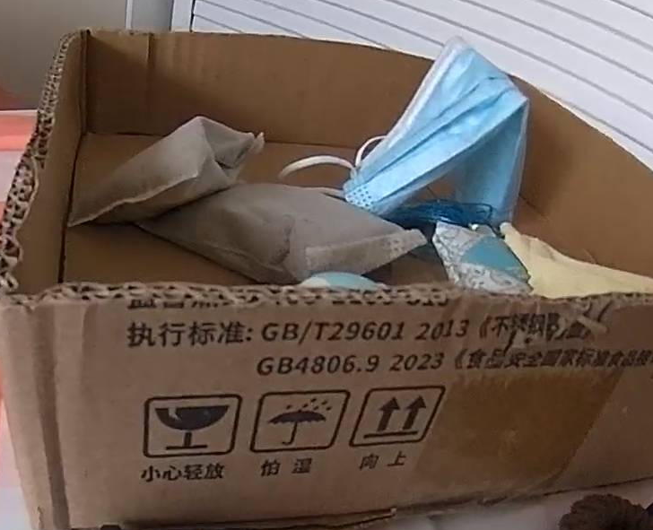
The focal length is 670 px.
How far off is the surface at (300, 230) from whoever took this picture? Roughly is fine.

roughly 23 cm

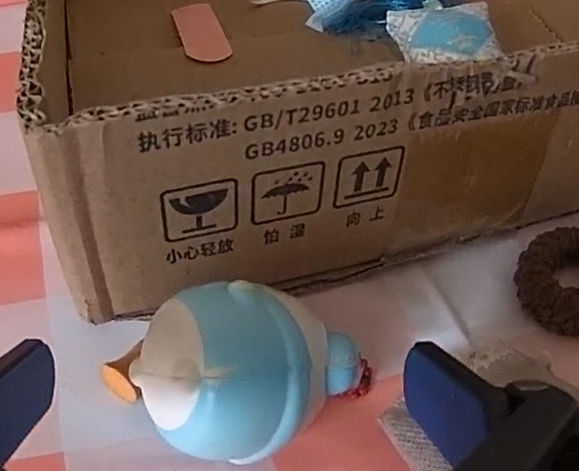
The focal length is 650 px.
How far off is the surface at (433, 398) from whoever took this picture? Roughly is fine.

roughly 13 cm

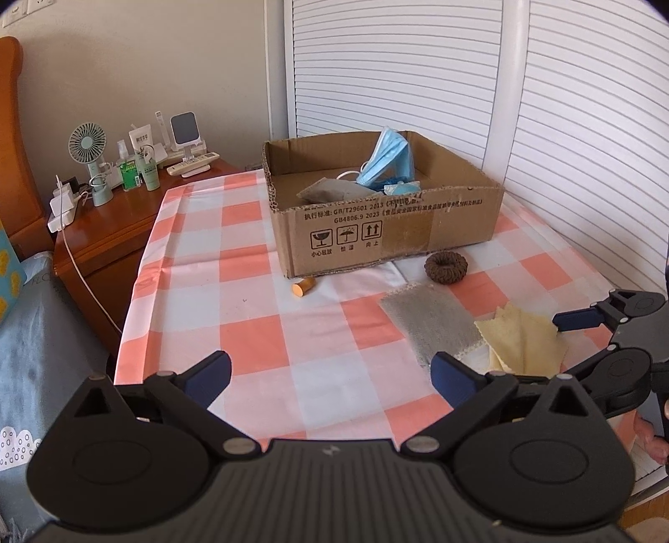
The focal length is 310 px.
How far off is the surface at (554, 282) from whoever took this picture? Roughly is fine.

roughly 29 cm

